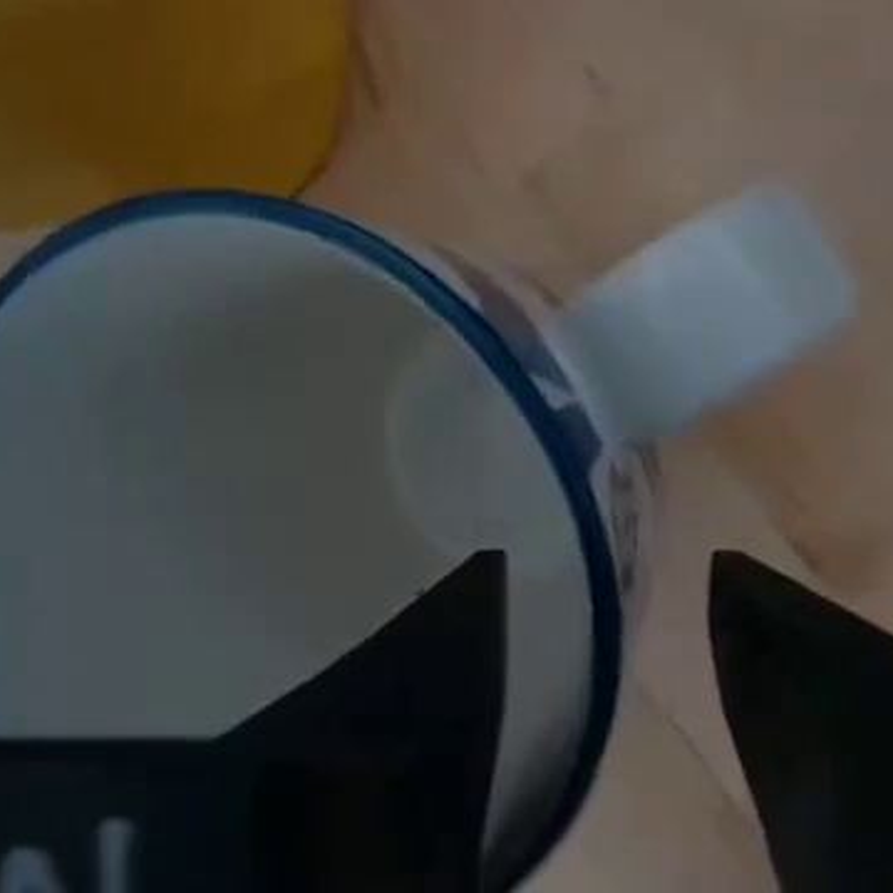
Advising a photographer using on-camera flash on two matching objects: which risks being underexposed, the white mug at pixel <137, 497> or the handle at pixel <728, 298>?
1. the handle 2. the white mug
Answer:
2. the white mug
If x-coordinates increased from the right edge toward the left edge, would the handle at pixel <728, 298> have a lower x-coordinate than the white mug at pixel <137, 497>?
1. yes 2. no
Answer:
1. yes
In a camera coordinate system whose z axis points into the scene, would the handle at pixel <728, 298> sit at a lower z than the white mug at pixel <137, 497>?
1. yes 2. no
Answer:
1. yes
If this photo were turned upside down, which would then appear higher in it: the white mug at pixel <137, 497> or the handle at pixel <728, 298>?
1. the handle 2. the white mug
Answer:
2. the white mug
